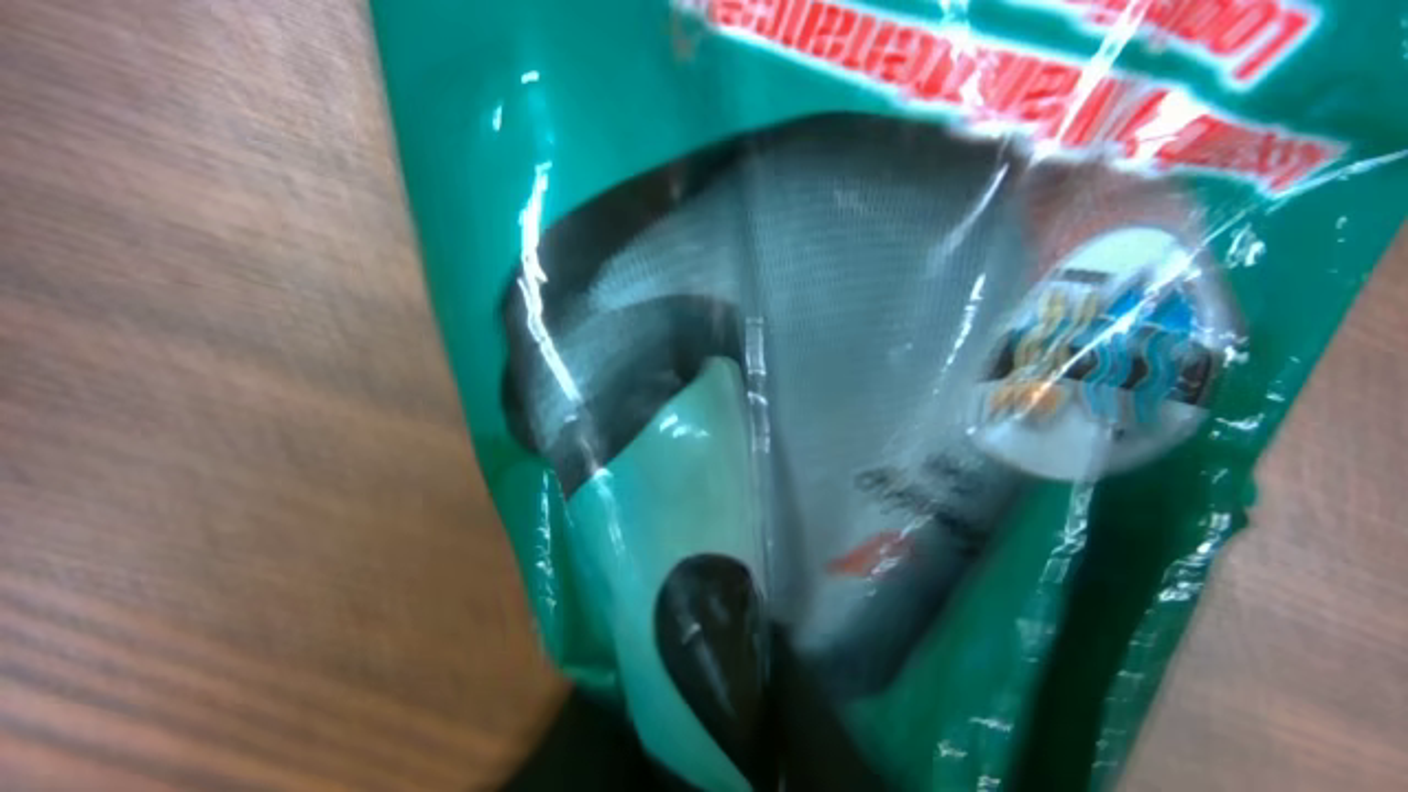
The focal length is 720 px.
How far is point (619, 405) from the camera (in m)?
0.079
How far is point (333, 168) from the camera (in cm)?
8.9
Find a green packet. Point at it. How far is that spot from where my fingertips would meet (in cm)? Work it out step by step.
Where the fingertips would meet: at (696, 655), depth ~ 9.5 cm
Green packet: at (896, 265), depth ~ 9.1 cm
Ahead = object depth - fingertip depth = 9.1 - 9.5 = -0.4 cm
Right of the fingertips ~ 2.5 cm
Down from the fingertips ~ -5.1 cm
Total distance = sqrt(ahead**2 + right**2 + down**2) = sqrt((-0.4)**2 + 2.5**2 + (-5.1)**2) = 5.7 cm
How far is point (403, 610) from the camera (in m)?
0.098
